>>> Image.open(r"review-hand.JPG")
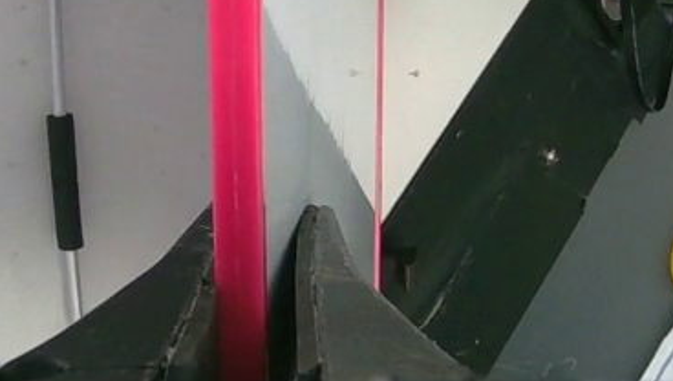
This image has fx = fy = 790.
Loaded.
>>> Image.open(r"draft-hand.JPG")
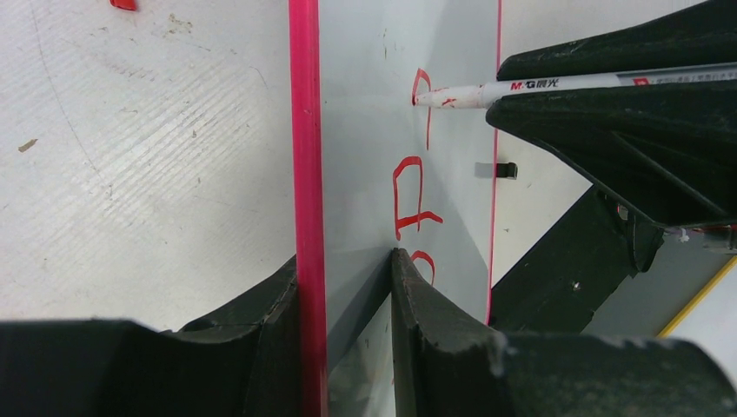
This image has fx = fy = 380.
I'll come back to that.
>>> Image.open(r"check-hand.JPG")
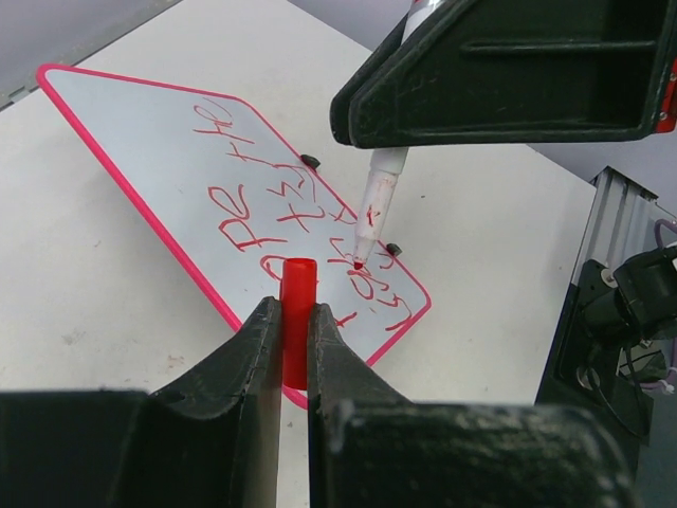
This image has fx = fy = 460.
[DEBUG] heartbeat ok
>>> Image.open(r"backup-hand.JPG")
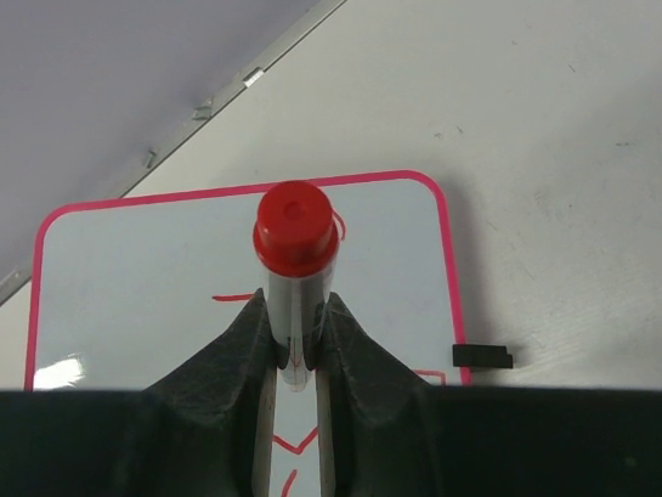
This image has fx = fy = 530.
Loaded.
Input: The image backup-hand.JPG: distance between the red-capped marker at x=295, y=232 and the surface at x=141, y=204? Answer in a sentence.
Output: The Euclidean distance from the red-capped marker at x=295, y=232 to the surface at x=141, y=204 measures 11.9 inches.
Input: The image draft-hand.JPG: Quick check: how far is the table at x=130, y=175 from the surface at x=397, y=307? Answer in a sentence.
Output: A string stretched from the table at x=130, y=175 to the surface at x=397, y=307 would measure 9.4 inches.
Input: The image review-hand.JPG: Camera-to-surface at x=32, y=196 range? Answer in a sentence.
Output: The camera is separated from the surface at x=32, y=196 by 12.0 inches.
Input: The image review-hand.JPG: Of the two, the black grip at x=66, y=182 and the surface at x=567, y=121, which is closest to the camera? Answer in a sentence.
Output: Depth-wise, of the black grip at x=66, y=182 and the surface at x=567, y=121, the nearer is the black grip at x=66, y=182.
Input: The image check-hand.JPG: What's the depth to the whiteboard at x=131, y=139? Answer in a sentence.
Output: Judging by eye, the whiteboard at x=131, y=139 is 14.2 inches from the camera.
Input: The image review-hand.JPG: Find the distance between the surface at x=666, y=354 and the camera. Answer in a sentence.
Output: The photo places the surface at x=666, y=354 at a depth of 23.7 inches.
